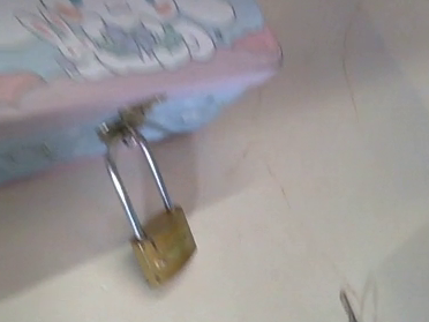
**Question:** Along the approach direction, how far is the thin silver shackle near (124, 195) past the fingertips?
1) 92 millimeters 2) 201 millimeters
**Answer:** 1

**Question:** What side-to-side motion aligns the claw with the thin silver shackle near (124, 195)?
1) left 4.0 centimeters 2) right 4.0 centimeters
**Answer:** 1

